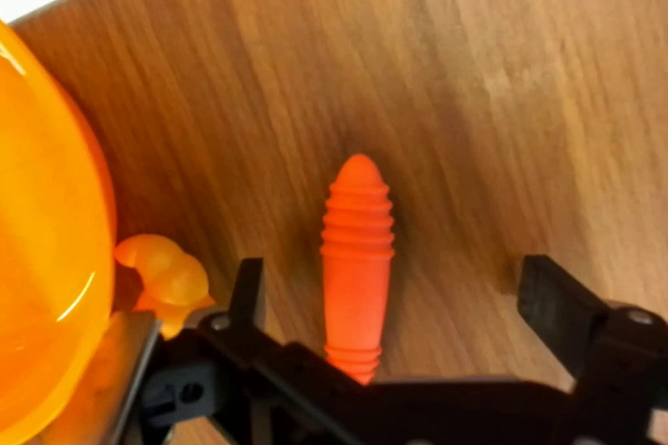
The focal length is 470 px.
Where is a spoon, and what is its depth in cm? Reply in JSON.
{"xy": [356, 272], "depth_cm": 15.4}
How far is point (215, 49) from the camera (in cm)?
16.2
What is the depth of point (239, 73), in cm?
16.3
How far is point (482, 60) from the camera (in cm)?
15.5
